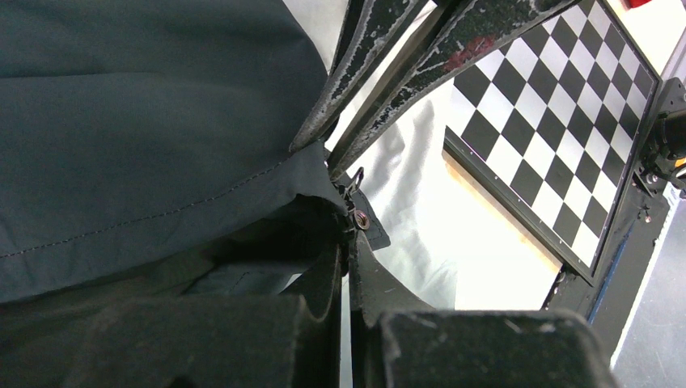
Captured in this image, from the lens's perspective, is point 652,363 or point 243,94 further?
point 652,363

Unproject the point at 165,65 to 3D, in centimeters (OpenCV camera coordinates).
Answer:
(-10.0, -7.0, 18.8)

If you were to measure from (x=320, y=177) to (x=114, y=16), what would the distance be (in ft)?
0.50

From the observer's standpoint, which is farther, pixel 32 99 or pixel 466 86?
pixel 466 86

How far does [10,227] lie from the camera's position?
0.512 feet

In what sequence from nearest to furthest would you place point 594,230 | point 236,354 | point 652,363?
point 236,354, point 594,230, point 652,363

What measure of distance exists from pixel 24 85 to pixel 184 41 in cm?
7.5

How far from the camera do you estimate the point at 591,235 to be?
0.38 meters

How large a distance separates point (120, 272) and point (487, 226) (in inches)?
11.53

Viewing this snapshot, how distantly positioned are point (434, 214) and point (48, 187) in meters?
0.23

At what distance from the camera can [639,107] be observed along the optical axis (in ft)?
1.45

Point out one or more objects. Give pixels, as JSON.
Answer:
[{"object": "brass-coloured stud", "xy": [361, 219]}]

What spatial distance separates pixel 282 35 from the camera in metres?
0.21

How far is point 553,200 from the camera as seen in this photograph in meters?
0.35

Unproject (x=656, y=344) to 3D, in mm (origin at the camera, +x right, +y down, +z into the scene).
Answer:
(386, 189, 433)

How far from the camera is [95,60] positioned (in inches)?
6.96

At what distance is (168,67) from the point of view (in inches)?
7.44

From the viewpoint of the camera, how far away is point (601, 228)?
385 millimetres
